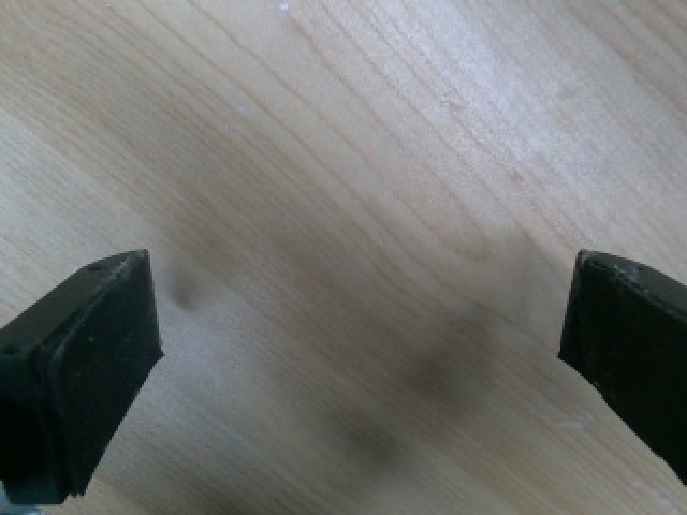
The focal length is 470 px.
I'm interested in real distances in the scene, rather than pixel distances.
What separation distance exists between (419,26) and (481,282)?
0.183 feet

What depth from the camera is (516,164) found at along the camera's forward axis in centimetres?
10.0

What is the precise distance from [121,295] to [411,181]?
2.40 inches

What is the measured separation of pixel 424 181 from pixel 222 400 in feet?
0.228

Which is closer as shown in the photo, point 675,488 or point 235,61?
point 235,61

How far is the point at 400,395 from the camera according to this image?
0.111 metres

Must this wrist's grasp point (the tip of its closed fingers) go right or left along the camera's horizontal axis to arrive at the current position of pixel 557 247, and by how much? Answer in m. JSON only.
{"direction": "right", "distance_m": 0.041}

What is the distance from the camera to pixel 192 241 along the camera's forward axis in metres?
0.103

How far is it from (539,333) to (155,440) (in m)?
0.096

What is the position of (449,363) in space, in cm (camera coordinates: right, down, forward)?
(2.5, 2.5, 11.0)

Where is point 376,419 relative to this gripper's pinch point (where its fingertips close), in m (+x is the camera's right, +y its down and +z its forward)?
(0.001, 0.033, 0.000)

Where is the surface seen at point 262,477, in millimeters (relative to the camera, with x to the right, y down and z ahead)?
(-20, 55, 116)

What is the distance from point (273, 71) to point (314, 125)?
1.4 centimetres

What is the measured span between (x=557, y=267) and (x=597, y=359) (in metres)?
0.029

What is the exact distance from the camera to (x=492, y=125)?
0.323 feet

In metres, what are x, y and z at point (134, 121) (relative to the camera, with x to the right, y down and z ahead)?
(-0.044, -0.029, 0.097)

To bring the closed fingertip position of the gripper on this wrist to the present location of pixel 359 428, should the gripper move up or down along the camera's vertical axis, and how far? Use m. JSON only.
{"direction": "down", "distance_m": 0.035}

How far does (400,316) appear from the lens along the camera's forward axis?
10.7cm

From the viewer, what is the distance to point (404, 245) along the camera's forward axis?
0.104 m

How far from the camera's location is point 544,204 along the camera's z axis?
0.102 m

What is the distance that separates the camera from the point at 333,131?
0.098 m

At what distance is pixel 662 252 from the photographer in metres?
0.105

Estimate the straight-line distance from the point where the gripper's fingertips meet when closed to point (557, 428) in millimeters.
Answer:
57

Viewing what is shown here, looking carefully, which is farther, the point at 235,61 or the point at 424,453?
the point at 424,453
